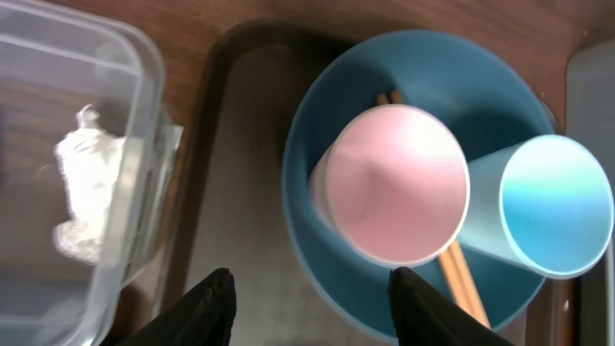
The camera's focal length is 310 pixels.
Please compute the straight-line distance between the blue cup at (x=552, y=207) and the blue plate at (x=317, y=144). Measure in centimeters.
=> Around 15.7cm, point to point.
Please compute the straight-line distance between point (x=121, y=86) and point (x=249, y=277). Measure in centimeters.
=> Around 14.2cm, point to point.
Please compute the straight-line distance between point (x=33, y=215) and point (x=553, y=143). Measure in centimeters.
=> Around 31.1cm, point to point.
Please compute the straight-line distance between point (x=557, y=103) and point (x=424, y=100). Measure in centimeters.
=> Around 14.9cm, point to point.
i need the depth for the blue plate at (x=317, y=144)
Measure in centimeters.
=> Approximately 21.4cm.
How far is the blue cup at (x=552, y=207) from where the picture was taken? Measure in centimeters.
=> 19.9cm.
